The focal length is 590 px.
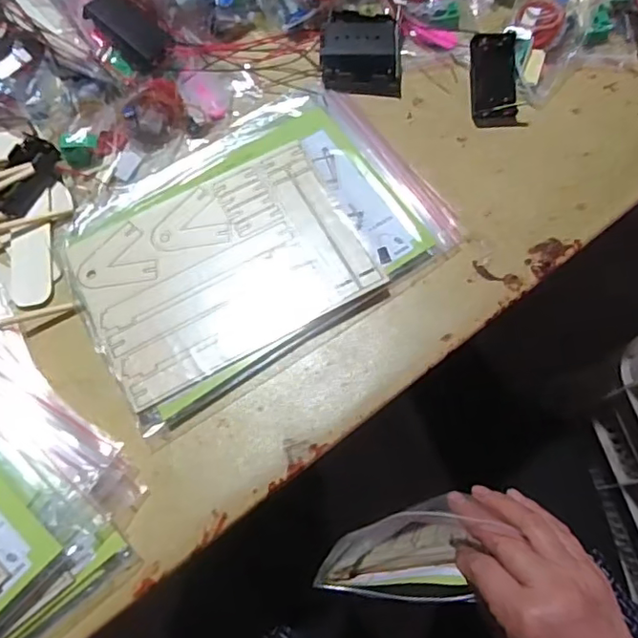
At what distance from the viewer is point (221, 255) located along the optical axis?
39.3cm

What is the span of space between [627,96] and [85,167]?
1.327 ft

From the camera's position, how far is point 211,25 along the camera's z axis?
458mm

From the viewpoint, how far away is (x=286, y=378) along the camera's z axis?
1.228 ft

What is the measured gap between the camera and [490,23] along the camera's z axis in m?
0.477

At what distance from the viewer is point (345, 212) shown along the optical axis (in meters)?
0.403

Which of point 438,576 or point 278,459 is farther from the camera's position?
point 438,576

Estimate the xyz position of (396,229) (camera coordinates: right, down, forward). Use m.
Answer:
(0.053, -0.061, 0.401)

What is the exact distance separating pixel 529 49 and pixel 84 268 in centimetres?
36.1

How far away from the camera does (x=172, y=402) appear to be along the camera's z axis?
36.3 cm

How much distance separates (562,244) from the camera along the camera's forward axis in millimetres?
402

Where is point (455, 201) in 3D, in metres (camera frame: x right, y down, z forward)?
(0.097, -0.084, 0.419)

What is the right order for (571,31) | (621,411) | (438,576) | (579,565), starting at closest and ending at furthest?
(579,565) < (438,576) < (571,31) < (621,411)

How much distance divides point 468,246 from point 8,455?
315mm

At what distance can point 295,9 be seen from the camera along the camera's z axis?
45.9cm

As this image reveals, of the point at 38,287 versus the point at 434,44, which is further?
the point at 434,44

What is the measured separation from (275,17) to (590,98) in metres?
0.248

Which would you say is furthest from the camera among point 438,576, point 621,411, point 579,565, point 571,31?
point 621,411

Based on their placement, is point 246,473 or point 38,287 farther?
point 38,287

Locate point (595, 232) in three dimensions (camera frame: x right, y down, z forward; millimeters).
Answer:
(191, -60, 405)

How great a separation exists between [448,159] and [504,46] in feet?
0.308

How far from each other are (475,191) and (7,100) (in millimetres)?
350

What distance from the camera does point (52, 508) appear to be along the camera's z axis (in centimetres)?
32.2
